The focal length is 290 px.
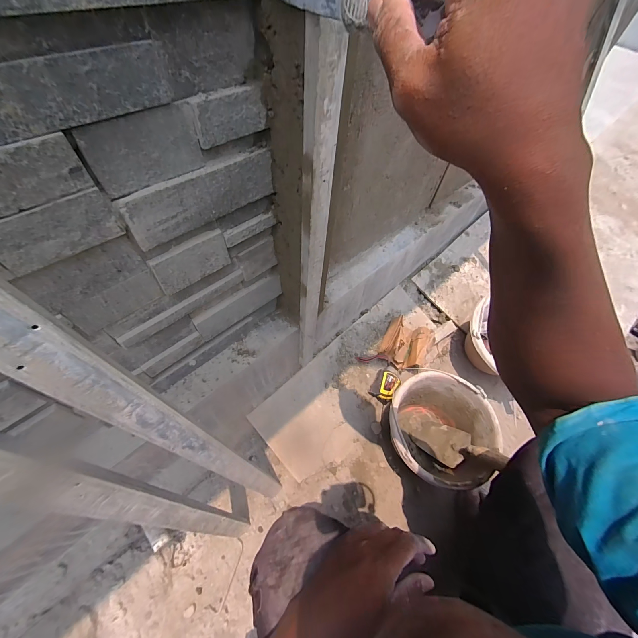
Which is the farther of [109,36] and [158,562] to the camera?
[158,562]

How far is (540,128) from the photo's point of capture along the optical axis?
127 millimetres

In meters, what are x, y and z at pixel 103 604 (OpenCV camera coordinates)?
(-0.411, 0.545, 0.546)

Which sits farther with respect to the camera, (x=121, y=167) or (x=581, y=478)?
(x=121, y=167)

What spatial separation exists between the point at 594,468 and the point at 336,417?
574mm

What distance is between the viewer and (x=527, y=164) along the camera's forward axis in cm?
13.4

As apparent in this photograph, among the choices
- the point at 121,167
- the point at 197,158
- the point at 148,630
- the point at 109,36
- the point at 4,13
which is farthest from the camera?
the point at 148,630

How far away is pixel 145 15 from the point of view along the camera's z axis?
210 mm

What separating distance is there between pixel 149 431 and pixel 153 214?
21.6 cm

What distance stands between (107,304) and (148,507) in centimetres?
23.6

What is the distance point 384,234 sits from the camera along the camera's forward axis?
2.441ft

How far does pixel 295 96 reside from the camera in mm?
275

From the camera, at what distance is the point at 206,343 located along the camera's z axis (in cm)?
51.2

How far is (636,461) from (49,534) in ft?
2.42

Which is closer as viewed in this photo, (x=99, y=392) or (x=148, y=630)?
(x=99, y=392)

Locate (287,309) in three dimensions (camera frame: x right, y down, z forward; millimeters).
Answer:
(-66, -21, 600)

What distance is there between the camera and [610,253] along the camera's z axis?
3.345 feet

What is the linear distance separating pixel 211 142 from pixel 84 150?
11.0 centimetres

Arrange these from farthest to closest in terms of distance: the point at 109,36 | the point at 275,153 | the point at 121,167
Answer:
the point at 275,153 → the point at 121,167 → the point at 109,36

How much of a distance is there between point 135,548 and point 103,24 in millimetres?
809

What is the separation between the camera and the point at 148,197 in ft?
0.94

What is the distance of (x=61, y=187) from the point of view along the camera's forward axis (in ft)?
0.77

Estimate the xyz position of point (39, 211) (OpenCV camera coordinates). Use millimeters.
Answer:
(-228, -88, 234)
